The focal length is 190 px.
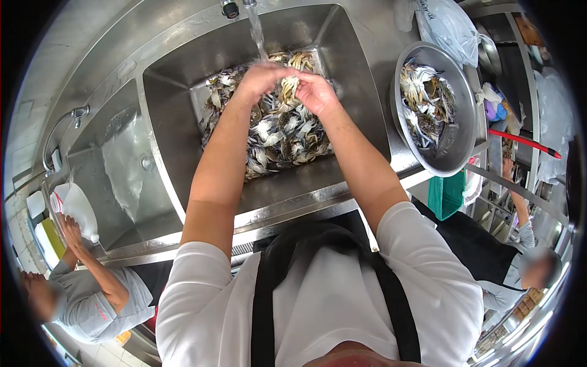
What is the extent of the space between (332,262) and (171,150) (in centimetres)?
60.9

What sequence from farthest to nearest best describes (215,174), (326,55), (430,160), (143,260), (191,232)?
(326,55)
(143,260)
(430,160)
(215,174)
(191,232)

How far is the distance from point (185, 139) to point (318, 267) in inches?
26.01

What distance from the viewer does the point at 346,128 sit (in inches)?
14.24

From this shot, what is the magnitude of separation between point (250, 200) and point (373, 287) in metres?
0.698

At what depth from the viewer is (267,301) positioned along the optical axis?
18.9cm

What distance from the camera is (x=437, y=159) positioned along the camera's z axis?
436 millimetres

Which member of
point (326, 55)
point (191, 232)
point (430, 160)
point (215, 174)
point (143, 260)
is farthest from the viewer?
point (326, 55)

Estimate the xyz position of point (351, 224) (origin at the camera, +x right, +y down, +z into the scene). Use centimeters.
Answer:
(17.7, 12.3, 55.2)

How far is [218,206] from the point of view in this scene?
287mm

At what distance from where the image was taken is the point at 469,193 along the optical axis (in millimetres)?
907

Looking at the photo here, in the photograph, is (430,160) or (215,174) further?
(430,160)

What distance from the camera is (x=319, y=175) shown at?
77.0 cm

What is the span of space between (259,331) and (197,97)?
858 mm

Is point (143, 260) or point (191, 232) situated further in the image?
point (143, 260)

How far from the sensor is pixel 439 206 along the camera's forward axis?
0.951m

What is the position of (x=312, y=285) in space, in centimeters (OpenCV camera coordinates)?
(2.4, 12.5, 20.9)

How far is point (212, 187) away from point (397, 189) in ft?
1.047

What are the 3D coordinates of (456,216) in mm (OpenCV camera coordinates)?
(1189, 240, 977)

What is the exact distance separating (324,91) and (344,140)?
0.406 feet

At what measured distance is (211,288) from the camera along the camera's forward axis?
0.184 meters

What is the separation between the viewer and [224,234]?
28.3 cm
